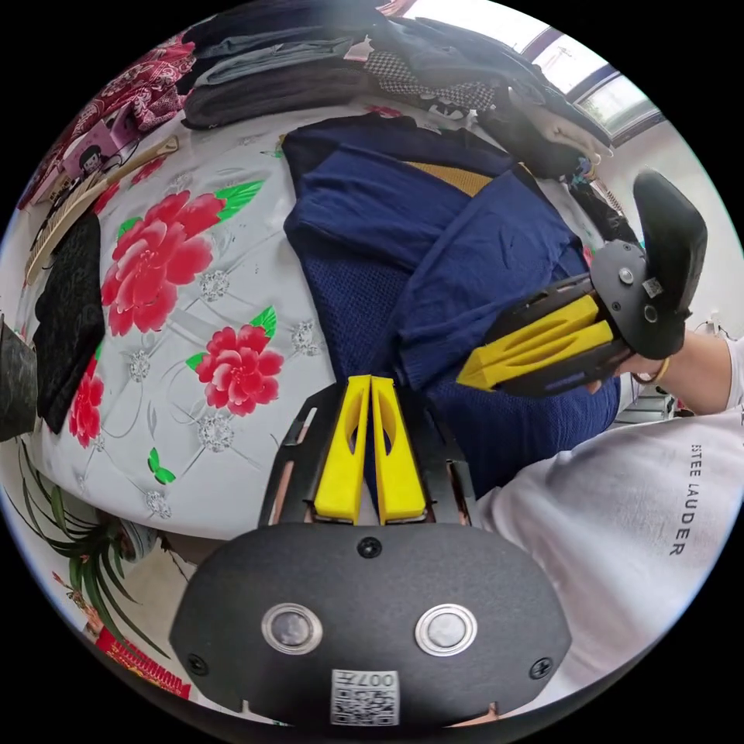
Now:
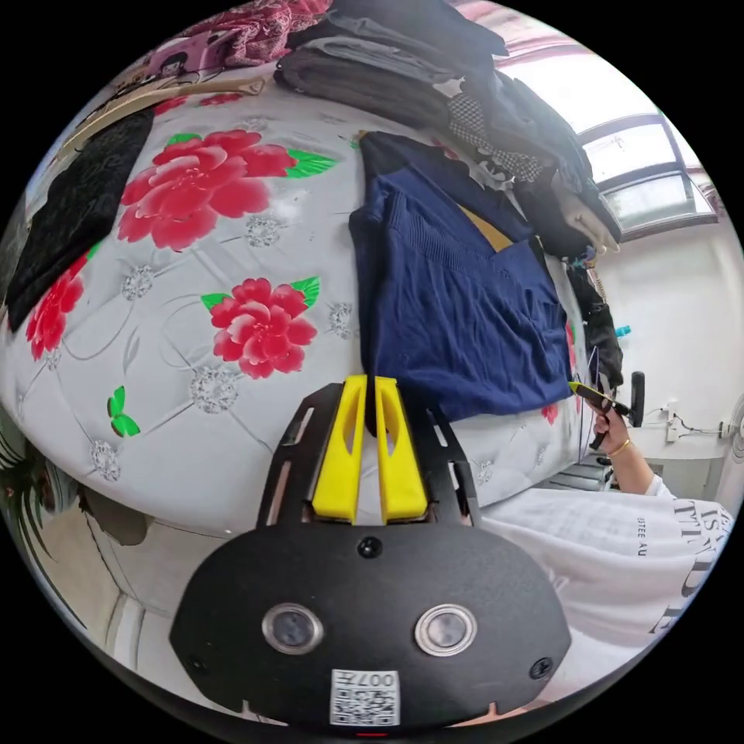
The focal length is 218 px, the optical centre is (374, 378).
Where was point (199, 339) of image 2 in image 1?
[195, 396]
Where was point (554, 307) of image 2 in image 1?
[564, 235]
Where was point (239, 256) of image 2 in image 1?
[202, 315]
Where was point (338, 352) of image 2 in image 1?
[308, 370]
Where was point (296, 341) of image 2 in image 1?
[268, 373]
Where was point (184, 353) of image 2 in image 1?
[187, 411]
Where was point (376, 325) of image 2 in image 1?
[335, 332]
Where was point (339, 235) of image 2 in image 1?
[280, 255]
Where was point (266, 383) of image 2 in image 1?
[252, 417]
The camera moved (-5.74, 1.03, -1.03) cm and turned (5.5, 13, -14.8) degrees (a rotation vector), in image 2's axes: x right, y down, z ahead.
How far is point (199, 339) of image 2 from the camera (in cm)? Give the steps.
In image 1: (195, 396)
Lens distortion: too large to triangulate
Estimated depth: about 11.3 cm
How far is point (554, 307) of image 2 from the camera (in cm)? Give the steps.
In image 1: (564, 235)
Lens distortion: too large to triangulate
Estimated depth: about 34.8 cm
